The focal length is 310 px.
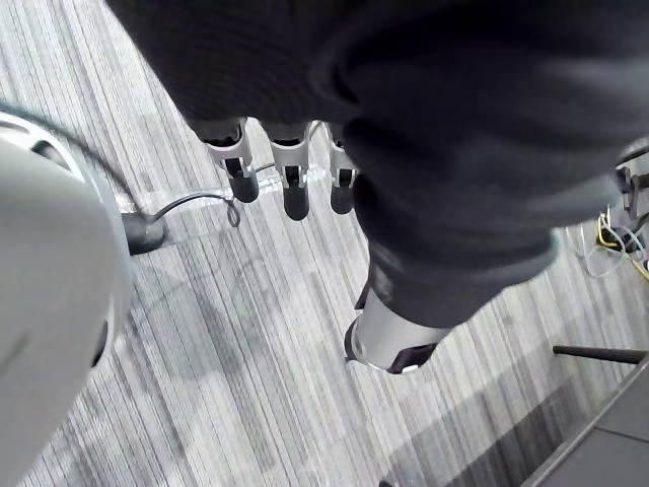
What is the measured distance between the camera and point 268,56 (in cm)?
5.9

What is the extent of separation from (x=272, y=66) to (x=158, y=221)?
0.580 metres

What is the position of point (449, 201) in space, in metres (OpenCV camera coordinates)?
(0.023, -0.010, 0.061)

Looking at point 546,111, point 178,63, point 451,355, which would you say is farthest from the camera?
point 451,355

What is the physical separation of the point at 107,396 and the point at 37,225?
46.8 cm

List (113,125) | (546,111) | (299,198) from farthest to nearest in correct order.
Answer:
(113,125) > (299,198) > (546,111)

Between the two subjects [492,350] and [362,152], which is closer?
[362,152]

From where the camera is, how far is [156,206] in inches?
22.01

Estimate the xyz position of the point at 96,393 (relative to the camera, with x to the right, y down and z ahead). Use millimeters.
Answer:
(-389, 230, 504)

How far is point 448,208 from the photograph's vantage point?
2.47 inches

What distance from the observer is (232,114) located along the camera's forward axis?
0.268ft

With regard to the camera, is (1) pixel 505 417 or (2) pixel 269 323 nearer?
(2) pixel 269 323

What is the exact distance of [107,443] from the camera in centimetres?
50.3

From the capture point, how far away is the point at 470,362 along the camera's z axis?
2.737ft

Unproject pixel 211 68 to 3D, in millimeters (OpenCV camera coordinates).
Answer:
(-27, -40, 67)

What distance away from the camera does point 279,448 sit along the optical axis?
60.6 centimetres

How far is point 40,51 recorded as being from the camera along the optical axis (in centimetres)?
51.0

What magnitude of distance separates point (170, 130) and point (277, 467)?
680 mm

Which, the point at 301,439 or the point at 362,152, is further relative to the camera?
the point at 301,439

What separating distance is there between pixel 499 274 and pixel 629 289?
58.68 inches

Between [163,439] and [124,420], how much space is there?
0.074m

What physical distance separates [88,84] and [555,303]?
1296 mm

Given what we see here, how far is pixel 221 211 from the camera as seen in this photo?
0.610 metres
